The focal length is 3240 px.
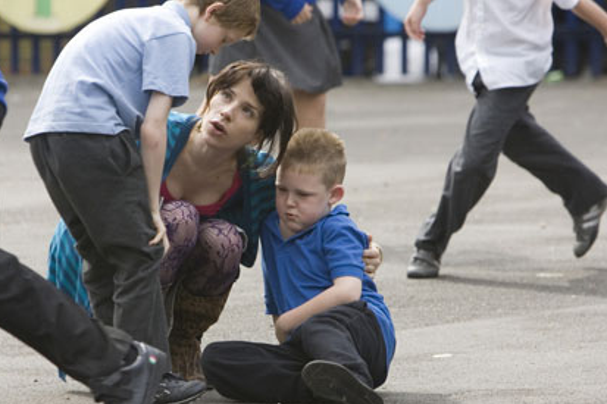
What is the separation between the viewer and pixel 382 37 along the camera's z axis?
29523mm

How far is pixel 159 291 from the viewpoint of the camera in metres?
8.90

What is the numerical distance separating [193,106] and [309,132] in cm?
1558

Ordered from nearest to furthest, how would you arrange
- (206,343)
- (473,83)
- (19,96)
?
(206,343) < (473,83) < (19,96)

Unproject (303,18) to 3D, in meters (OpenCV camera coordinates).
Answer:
(0.00, -0.83, 14.56)

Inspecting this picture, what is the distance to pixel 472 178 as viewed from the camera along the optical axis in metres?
13.7

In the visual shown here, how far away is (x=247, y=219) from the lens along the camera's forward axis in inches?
393

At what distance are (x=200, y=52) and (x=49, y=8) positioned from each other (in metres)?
19.9

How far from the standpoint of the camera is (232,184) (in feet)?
32.4

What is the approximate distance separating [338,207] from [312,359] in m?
0.80

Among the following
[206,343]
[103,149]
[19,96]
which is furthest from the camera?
[19,96]

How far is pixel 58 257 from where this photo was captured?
982cm

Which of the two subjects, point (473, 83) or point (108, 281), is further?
point (473, 83)

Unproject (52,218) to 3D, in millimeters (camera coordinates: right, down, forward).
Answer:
(-1283, 82, 16519)

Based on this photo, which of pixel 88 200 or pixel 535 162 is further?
pixel 535 162

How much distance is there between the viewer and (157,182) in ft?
28.9

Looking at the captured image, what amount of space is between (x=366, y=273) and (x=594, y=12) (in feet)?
12.4

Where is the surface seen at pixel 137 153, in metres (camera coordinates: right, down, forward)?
(-0.45, -0.13, 8.77)

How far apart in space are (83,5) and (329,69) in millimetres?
14203

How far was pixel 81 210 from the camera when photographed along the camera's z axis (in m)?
8.77

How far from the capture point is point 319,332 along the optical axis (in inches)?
364

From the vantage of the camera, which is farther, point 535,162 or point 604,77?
point 604,77

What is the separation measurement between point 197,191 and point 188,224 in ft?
0.96
